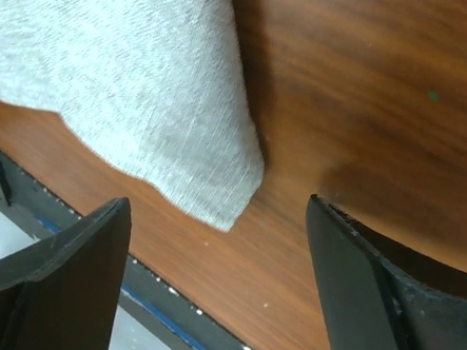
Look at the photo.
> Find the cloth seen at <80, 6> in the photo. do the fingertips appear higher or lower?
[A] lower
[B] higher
[A] lower
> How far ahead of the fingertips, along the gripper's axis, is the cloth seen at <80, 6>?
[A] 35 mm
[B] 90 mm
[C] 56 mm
[C] 56 mm
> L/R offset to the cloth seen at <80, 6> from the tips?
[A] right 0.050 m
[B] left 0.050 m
[B] left 0.050 m
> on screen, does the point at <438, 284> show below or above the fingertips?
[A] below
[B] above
[A] below
